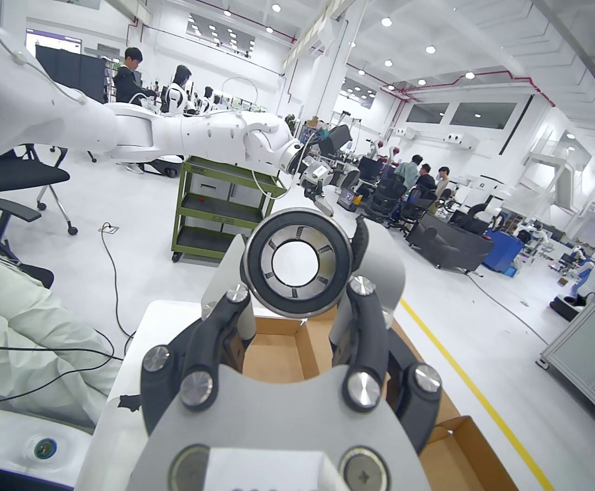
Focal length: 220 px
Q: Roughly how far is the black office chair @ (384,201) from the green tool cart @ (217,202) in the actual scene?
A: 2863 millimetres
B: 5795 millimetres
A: A
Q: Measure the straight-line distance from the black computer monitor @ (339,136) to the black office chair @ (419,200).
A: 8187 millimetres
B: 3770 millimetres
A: B
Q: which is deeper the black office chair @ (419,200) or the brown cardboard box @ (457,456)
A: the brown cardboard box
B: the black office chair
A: B
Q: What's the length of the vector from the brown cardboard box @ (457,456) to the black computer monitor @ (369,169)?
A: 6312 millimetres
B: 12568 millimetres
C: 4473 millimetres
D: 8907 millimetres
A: C
